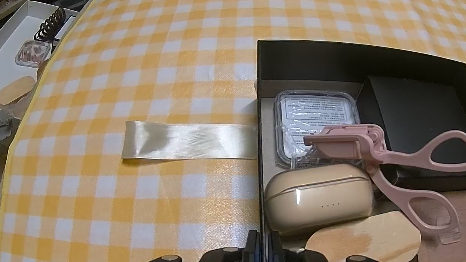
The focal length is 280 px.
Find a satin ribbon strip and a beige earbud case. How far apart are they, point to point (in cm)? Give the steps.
Satin ribbon strip: at (186, 144), depth: about 22.3 cm
Beige earbud case: at (319, 199), depth: about 16.9 cm
Difference across the image: about 10.5 cm
Depth difference = 22.3 - 16.9 = 5.4 cm
Total distance = sqrt(difference across the image^2 + depth difference^2) = sqrt(10.5^2 + 5.4^2) = 11.8 cm
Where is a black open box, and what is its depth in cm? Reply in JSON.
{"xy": [340, 56], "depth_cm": 20.6}
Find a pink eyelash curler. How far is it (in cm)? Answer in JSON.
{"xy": [396, 157], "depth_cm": 17.2}
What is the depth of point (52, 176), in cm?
20.5
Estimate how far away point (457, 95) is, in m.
0.212
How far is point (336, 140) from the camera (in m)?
0.180
